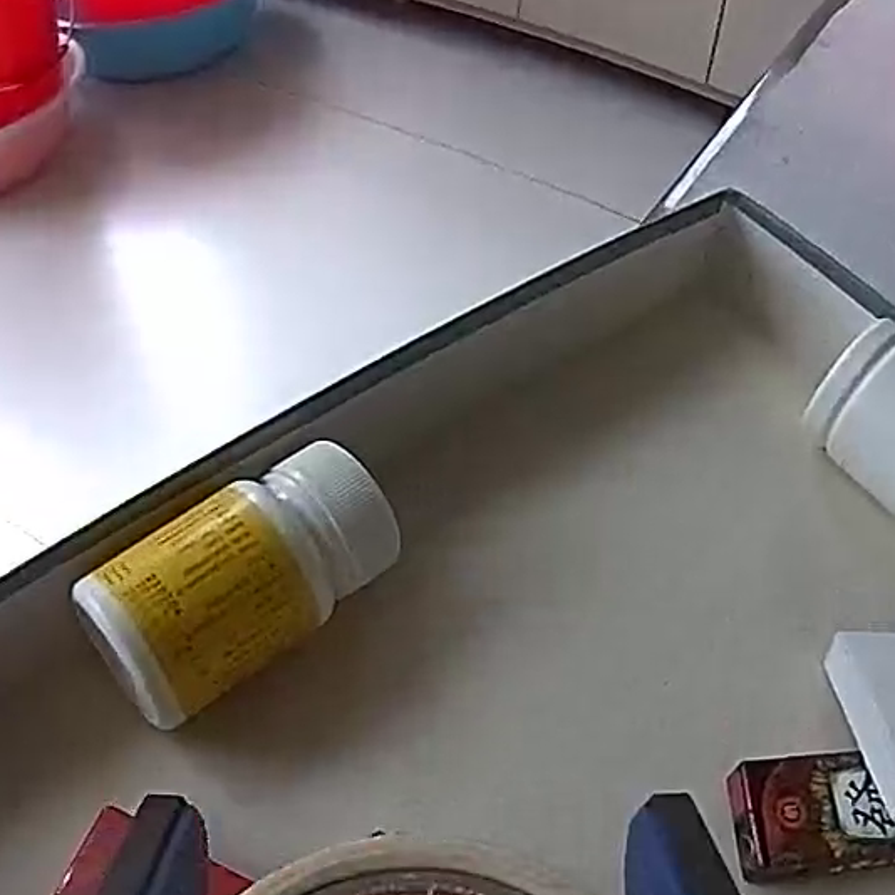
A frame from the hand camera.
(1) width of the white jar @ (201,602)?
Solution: That'd be about 3.3 cm.
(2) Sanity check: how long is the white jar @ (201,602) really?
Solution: It's 6.4 cm long.
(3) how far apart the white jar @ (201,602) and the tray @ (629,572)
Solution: Roughly 10.1 cm in a straight line.
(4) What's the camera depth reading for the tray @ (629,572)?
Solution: That's 23.6 cm.
